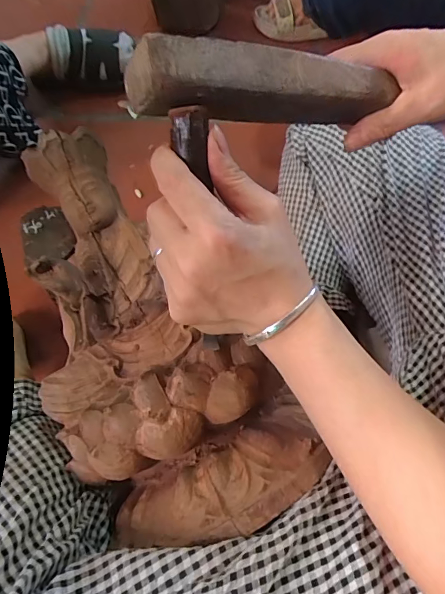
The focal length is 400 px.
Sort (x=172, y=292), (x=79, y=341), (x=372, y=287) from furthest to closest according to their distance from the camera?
1. (x=372, y=287)
2. (x=79, y=341)
3. (x=172, y=292)

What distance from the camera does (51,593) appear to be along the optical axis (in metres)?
0.221

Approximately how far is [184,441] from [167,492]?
50 mm

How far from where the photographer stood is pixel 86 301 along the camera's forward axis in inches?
14.40

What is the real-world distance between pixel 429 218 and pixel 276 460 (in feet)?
0.894

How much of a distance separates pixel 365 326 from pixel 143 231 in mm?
297

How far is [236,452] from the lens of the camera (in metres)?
0.285

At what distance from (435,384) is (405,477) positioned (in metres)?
0.132

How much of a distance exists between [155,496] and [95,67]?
28.55 inches

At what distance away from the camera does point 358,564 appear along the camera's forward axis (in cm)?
22.2

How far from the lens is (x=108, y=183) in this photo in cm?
43.3

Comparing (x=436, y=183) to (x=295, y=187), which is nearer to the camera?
(x=436, y=183)

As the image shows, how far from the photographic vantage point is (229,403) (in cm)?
26.7

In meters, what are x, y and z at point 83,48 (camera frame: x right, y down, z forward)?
(-0.238, -0.424, 0.684)

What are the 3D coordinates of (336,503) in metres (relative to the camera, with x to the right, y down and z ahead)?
(0.074, 0.133, 0.257)

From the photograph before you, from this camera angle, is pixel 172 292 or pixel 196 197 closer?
pixel 196 197

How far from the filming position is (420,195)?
40.4 cm

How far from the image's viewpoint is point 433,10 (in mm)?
613

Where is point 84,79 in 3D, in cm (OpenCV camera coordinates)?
(-25.2, -39.8, 73.2)

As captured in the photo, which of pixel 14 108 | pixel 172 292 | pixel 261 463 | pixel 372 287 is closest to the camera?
pixel 172 292

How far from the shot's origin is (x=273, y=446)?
28.1cm

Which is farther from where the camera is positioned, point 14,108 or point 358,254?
point 14,108

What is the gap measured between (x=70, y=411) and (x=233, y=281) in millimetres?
176
